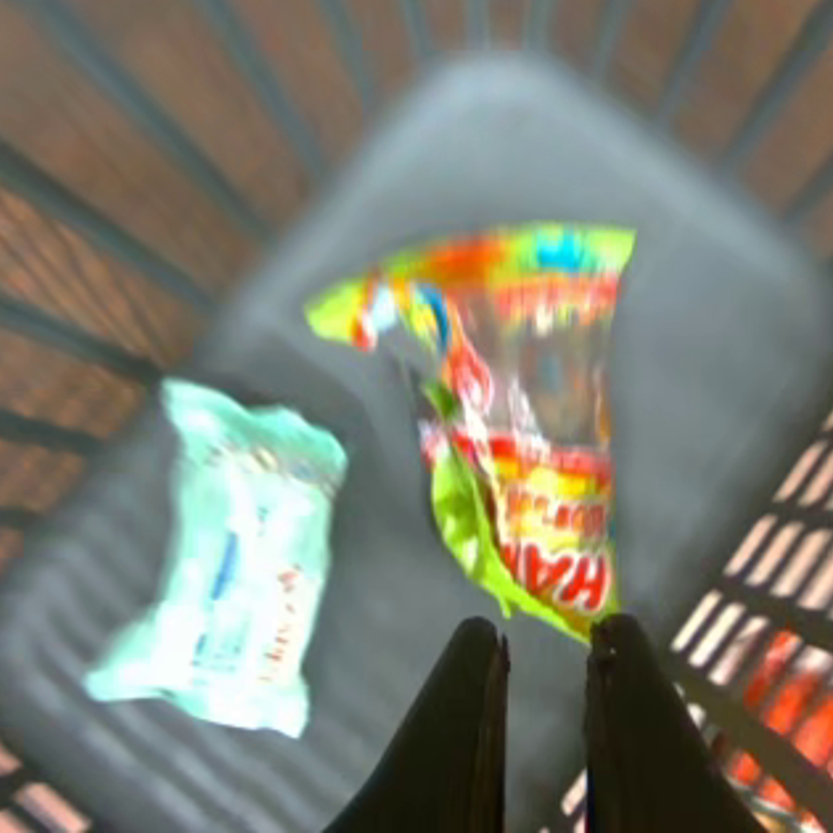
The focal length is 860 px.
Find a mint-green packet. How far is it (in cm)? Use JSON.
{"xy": [210, 649], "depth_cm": 30.7}
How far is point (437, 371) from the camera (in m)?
0.31
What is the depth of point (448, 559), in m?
0.35
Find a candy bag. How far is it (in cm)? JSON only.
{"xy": [487, 305], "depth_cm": 31.7}
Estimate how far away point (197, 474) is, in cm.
31.5
